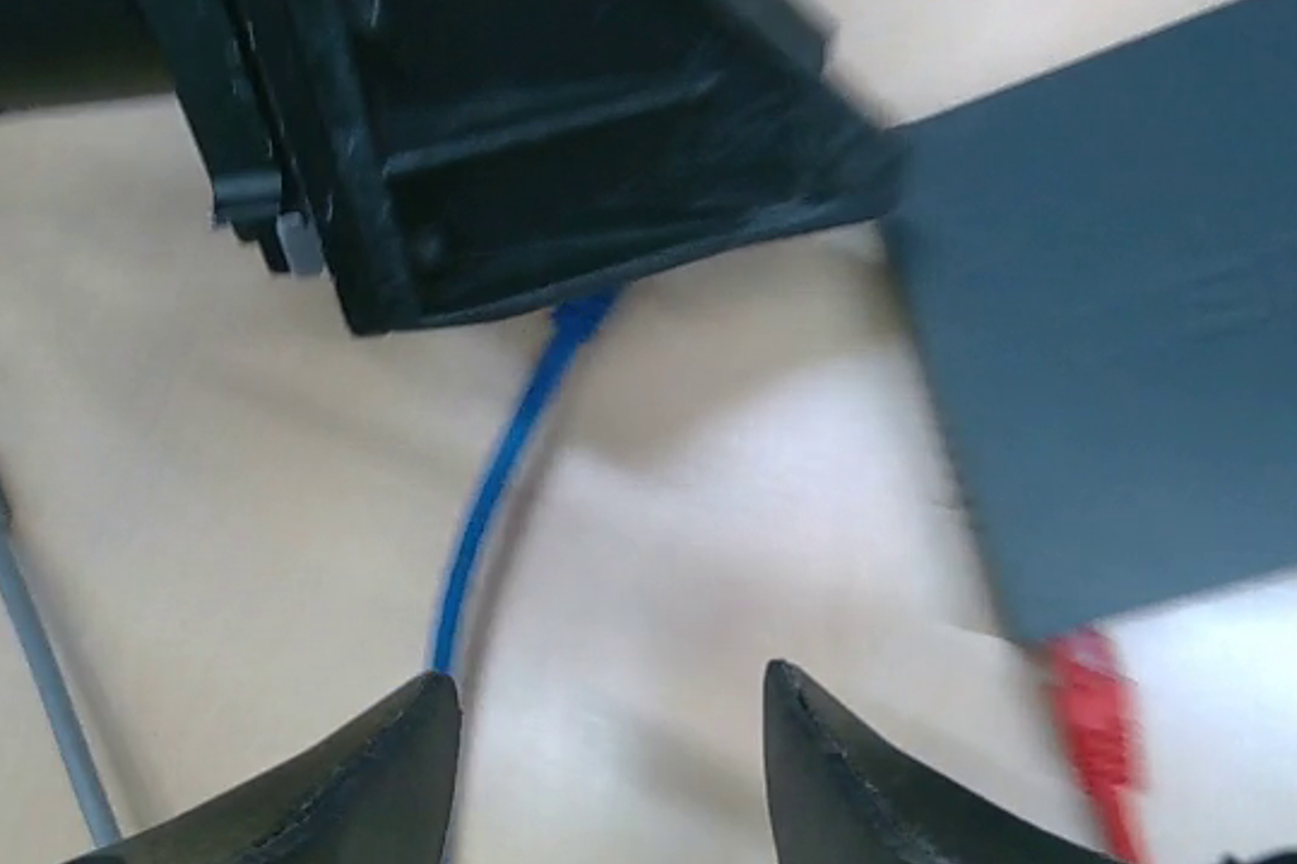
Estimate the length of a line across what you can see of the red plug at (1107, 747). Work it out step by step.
True size ≈ 1.2 cm
Edges: (1070, 757), (1135, 741)
Apparent size = √((1135 - 1070)² + (757 - 741)²) = 67 px
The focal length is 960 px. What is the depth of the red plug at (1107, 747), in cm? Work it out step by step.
Depth = focal length × true size / apparent size = 960 × 1.2 / 67 = 17.2 cm
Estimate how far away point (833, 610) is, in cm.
20.3
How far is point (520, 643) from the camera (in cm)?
21.8
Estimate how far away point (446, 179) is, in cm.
12.9
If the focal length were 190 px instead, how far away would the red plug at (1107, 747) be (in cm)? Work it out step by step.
Depth = focal length × true size / apparent size = 190 × 1.2 / 67 = 3.4 cm
